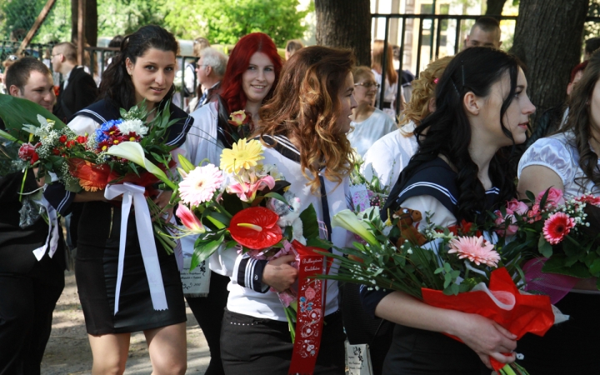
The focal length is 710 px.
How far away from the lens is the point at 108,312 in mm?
3686

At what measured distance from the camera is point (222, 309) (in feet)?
13.7

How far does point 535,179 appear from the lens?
3.10m

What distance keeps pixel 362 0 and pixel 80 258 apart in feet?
15.2

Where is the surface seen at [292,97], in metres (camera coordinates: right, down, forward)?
(-0.03, -0.39, 3.05)

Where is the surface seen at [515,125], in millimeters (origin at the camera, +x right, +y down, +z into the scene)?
(795, -229, 2607)

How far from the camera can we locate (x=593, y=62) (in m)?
3.21

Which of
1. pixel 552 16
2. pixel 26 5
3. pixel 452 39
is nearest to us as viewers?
pixel 552 16

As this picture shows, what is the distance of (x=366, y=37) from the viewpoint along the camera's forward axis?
24.5 feet

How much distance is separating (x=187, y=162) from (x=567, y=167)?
1.66 m

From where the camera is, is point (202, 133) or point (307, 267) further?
point (202, 133)

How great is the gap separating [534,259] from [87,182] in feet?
6.96

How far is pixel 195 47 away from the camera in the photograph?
37.3 feet

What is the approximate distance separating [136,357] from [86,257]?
2.08 m

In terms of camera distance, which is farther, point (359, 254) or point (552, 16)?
point (552, 16)

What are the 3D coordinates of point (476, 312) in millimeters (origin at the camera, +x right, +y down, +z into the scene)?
(583, 415, 2336)

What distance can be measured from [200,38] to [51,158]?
26.6 ft

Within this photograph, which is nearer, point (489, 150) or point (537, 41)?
point (489, 150)

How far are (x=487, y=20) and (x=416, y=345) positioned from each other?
197 inches

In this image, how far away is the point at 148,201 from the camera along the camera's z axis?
139 inches

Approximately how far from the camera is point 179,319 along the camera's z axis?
146 inches

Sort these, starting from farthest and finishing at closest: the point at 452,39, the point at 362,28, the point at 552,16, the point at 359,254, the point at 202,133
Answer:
the point at 452,39
the point at 362,28
the point at 552,16
the point at 202,133
the point at 359,254

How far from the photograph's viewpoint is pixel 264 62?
461cm
